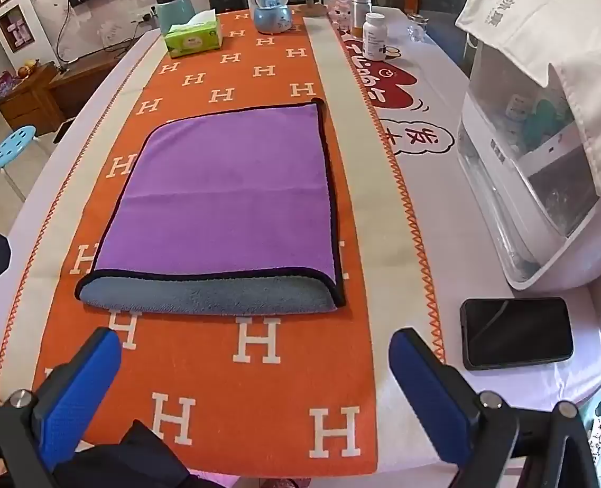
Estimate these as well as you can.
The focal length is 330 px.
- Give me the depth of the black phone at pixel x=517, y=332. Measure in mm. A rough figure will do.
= 278
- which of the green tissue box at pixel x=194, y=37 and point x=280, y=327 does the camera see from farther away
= green tissue box at pixel x=194, y=37
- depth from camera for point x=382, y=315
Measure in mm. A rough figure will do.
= 307
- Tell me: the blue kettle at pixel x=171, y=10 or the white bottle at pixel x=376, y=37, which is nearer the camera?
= white bottle
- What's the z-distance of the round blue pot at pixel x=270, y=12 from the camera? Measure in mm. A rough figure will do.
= 657
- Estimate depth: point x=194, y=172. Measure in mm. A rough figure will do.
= 419
